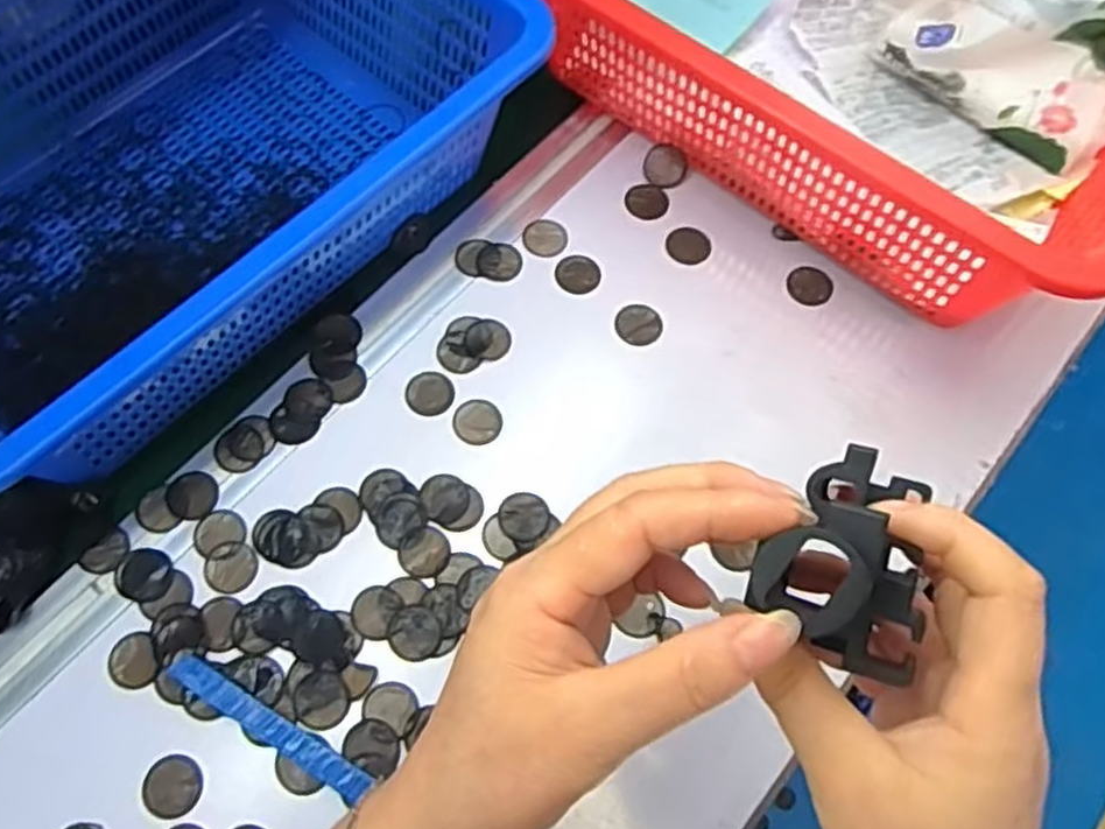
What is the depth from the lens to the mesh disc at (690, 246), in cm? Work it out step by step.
Edges: (665, 246), (711, 246)
True span parallel to the image plane ≈ 2.9 cm
Apparent span = 711 - 665 = 46 px
Focal length ≈ 840 px
Depth = focal length · true span / apparent span = 840 · 2.9 / 46 = 53.0 cm
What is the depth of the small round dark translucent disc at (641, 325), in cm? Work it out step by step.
Edges: (614, 325), (662, 325)
True span parallel to the image plane ≈ 2.9 cm
Apparent span = 662 - 614 = 48 px
Depth = focal length · true span / apparent span = 840 · 2.9 / 48 = 50.8 cm
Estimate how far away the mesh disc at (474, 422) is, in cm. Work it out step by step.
Edges: (452, 422), (502, 422)
True span parallel to the image plane ≈ 2.9 cm
Apparent span = 502 - 452 = 50 px
Depth = focal length · true span / apparent span = 840 · 2.9 / 50 = 48.7 cm
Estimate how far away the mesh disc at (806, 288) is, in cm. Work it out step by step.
Edges: (785, 286), (834, 286)
True span parallel to the image plane ≈ 3.0 cm
Apparent span = 834 - 785 = 49 px
Depth = focal length · true span / apparent span = 840 · 3.0 / 49 = 51.4 cm
